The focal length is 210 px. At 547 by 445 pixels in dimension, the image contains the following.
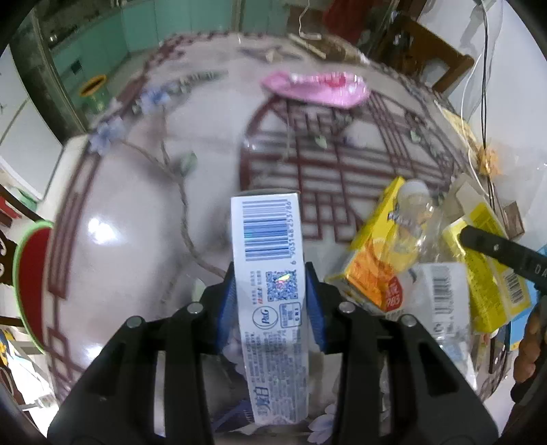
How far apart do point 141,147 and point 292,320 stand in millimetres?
237

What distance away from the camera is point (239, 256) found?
0.342ft

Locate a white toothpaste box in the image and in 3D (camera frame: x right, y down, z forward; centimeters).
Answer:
[269,287], at (-0.1, 3.7, 10.2)

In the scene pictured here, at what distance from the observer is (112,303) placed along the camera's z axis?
0.138 m

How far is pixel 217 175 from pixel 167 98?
6.59 inches

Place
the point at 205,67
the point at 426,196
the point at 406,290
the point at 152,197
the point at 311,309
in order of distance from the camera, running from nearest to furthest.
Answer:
the point at 311,309 → the point at 406,290 → the point at 426,196 → the point at 152,197 → the point at 205,67

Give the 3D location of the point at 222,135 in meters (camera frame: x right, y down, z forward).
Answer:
(-0.057, -0.091, 0.225)

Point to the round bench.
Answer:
[35,285]

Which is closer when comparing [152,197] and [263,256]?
[263,256]

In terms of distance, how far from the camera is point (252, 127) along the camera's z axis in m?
0.236

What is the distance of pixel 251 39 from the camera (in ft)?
1.178

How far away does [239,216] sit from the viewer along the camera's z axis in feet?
0.354

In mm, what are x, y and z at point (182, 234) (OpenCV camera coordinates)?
(-80, 18, 175)

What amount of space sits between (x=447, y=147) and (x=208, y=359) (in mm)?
530

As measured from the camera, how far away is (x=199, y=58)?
0.974ft

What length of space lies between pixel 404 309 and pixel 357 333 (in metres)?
0.071

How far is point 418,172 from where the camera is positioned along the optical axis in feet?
0.845

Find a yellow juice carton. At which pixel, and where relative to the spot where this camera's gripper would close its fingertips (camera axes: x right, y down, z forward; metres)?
[372, 259], offset (0.080, 0.001, 0.021)

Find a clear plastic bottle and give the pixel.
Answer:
(414, 219)

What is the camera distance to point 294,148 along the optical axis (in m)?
0.231

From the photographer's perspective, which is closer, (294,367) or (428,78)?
(294,367)

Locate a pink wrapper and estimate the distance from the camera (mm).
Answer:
(317,89), 258 mm
